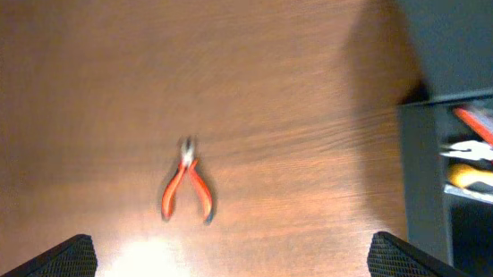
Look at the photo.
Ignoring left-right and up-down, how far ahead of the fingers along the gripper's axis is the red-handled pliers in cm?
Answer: 25.3 cm.
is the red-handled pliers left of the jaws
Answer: Yes.
